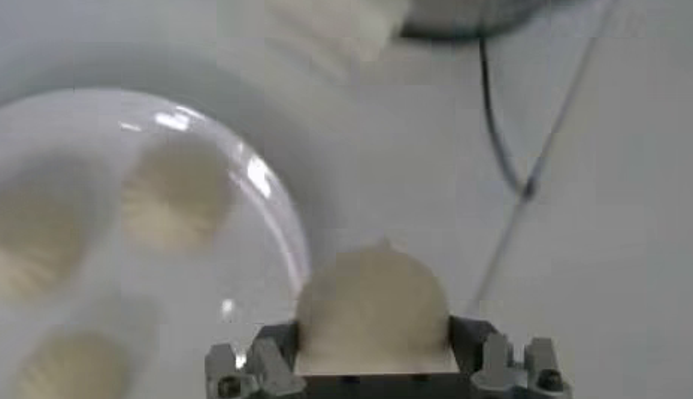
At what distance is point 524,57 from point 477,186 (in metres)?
0.15

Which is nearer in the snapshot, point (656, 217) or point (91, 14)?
point (91, 14)

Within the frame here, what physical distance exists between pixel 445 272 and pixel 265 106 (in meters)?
0.25

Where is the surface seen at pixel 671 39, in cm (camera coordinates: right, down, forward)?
(40.5, -19.9, 60.5)

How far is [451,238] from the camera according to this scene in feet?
1.68

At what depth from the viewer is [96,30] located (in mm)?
403

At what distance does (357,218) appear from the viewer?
479 millimetres

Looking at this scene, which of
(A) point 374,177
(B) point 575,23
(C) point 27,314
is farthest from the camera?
(B) point 575,23

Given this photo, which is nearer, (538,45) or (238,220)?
(238,220)

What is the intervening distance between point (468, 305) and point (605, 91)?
0.990 feet

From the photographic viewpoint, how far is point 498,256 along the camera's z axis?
1.742 feet

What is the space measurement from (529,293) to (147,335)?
1.306 ft

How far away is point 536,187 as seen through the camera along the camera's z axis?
54.6 centimetres

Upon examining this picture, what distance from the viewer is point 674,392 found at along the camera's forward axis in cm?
62.4

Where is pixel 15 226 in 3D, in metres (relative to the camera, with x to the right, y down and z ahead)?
(-0.250, 0.021, 0.378)

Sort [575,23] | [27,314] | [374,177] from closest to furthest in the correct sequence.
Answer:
[27,314] → [374,177] → [575,23]

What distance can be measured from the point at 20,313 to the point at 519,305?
1.564 ft

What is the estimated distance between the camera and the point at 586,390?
575 millimetres

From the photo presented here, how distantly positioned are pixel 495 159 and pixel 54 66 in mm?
415

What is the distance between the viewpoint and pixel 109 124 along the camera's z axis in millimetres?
391

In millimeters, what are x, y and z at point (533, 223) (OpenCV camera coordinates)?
(211, 27, 544)

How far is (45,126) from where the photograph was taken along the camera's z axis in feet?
1.24
